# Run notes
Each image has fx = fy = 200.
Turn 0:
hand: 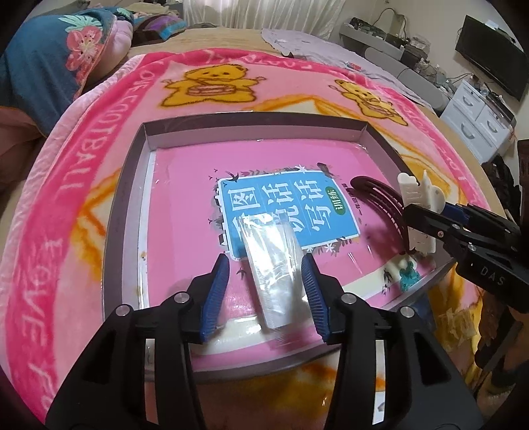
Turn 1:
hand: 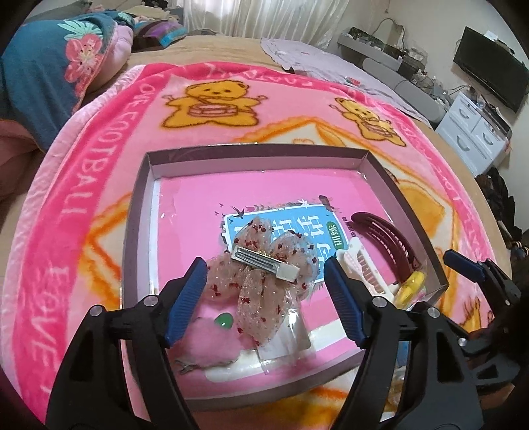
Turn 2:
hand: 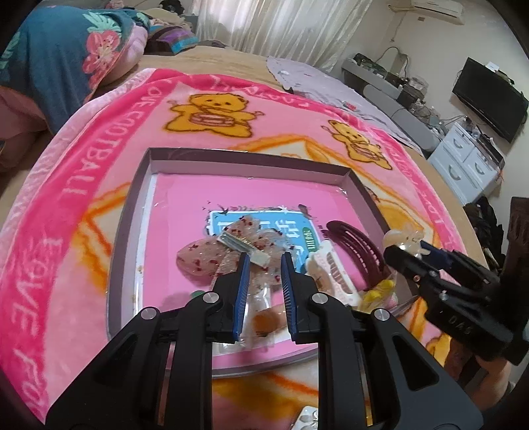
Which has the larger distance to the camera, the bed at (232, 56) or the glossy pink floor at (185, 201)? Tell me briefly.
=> The bed.
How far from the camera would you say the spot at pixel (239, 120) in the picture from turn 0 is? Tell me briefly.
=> 21cm, roughly.
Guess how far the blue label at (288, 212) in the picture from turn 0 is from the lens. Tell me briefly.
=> Depth: 18cm.
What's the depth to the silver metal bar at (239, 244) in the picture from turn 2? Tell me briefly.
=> Roughly 15cm.
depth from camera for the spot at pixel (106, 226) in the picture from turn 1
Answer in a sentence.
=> I'd say 17cm.
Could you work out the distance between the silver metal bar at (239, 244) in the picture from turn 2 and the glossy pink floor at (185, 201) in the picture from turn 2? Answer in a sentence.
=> It comes to 10cm.
